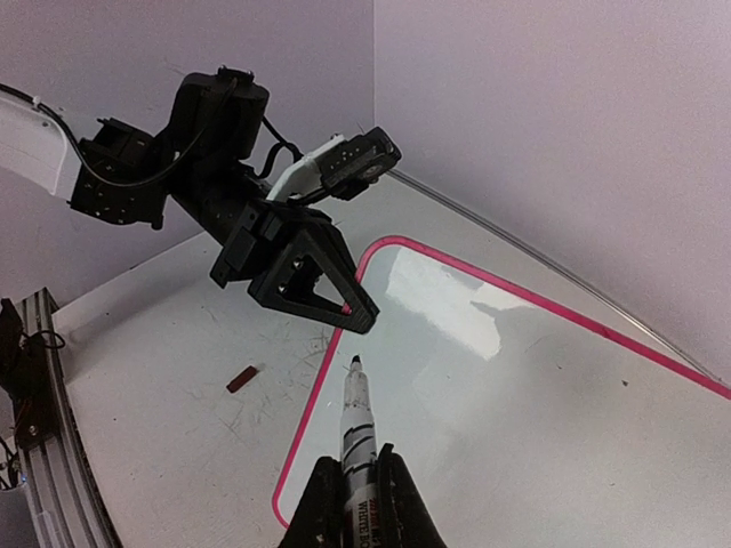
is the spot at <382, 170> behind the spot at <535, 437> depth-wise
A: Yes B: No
A: Yes
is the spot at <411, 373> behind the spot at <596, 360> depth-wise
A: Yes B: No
A: Yes
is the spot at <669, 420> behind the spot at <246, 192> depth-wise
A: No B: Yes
A: No
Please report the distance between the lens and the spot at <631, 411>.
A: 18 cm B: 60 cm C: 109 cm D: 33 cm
A: 18 cm
